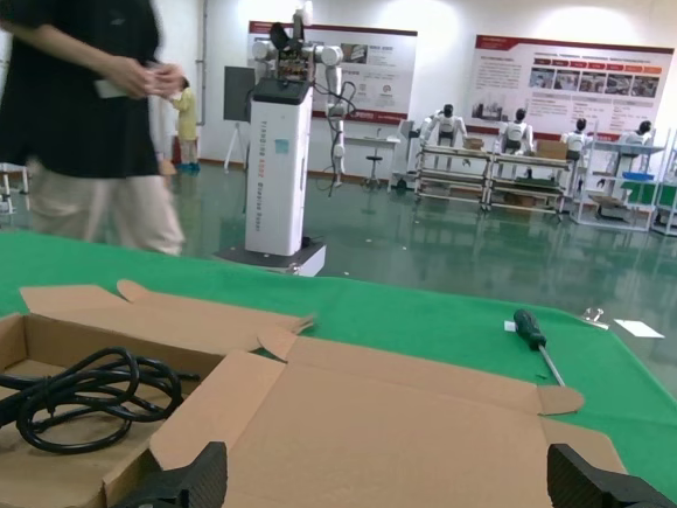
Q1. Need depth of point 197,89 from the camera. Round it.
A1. 6.7m

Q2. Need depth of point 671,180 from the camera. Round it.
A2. 5.1m

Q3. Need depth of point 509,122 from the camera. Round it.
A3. 6.3m

